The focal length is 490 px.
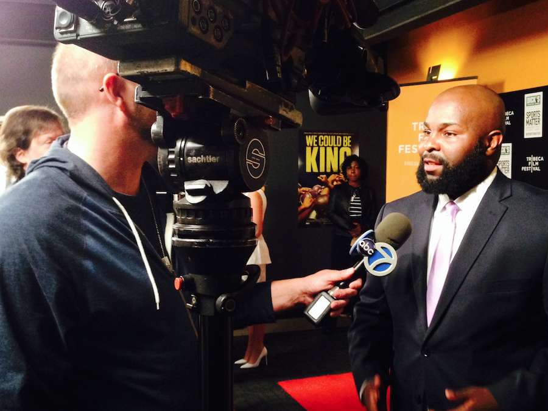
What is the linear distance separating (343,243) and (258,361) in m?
1.73

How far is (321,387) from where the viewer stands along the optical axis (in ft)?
12.5

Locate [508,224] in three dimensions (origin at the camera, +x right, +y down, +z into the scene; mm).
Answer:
(751, 62, 1543)

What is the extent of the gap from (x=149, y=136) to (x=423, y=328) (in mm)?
1064

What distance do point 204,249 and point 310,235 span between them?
17.4ft

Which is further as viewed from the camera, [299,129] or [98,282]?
[299,129]

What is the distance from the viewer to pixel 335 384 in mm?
3871

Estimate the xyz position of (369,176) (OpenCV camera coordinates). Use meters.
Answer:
(1.26, -0.38, 6.43)

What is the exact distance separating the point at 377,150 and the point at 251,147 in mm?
5828

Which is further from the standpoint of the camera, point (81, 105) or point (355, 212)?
point (355, 212)

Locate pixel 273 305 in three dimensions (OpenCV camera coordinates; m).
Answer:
(0.00, 0.22, 1.09)

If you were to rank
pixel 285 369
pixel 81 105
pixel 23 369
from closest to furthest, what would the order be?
1. pixel 23 369
2. pixel 81 105
3. pixel 285 369

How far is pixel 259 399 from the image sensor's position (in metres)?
3.58

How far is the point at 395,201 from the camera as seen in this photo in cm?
198

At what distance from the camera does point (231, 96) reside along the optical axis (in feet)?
2.57

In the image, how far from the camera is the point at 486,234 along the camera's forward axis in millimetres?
1559

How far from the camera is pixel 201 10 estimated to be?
0.65 meters

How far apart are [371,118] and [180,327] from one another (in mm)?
5722

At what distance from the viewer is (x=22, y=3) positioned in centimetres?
494

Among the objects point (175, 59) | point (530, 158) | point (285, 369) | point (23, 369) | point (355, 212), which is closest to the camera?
point (175, 59)

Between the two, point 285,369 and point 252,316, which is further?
point 285,369

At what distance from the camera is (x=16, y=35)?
5.01 meters

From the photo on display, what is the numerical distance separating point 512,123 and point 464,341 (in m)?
2.81
